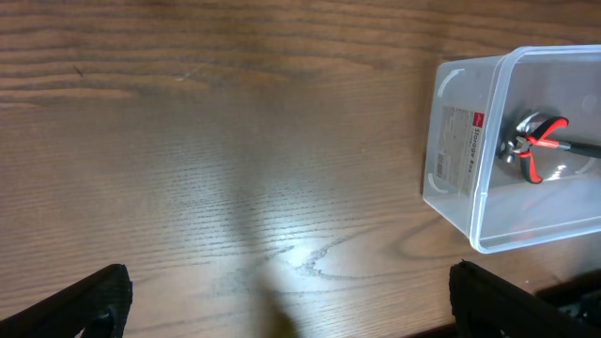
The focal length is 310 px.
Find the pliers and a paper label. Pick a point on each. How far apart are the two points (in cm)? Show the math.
Pliers: at (535, 139), depth: about 36.5 cm
Paper label: at (460, 137), depth: about 29.0 cm
Offset across the image: about 13.1 cm
Depth offset = 36.5 - 29.0 = 7.5 cm
Total distance = sqrt(offset across the image^2 + depth offset^2) = sqrt(13.1^2 + 7.5^2) = 15.1 cm
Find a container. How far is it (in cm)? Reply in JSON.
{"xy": [512, 214], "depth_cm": 42.4}
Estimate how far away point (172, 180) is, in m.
0.295
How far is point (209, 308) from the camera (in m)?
0.351
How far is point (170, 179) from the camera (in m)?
0.294
